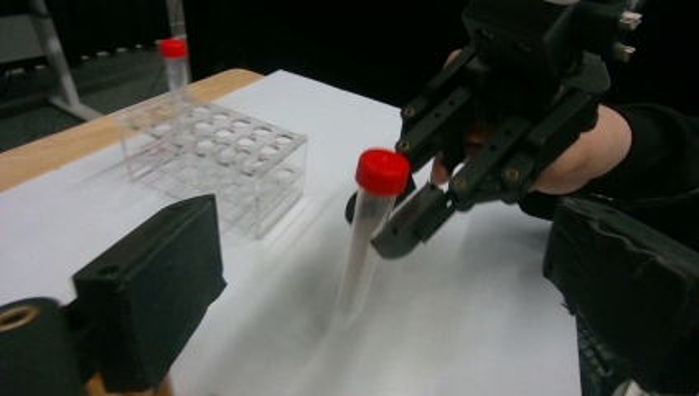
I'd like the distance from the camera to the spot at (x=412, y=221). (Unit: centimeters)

15.9

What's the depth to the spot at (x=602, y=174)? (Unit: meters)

0.230

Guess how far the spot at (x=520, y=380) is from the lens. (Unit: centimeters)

25.4

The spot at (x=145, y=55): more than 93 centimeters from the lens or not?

yep

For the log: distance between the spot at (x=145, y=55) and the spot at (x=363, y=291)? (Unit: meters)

2.602

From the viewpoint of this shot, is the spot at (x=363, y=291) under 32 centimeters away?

yep

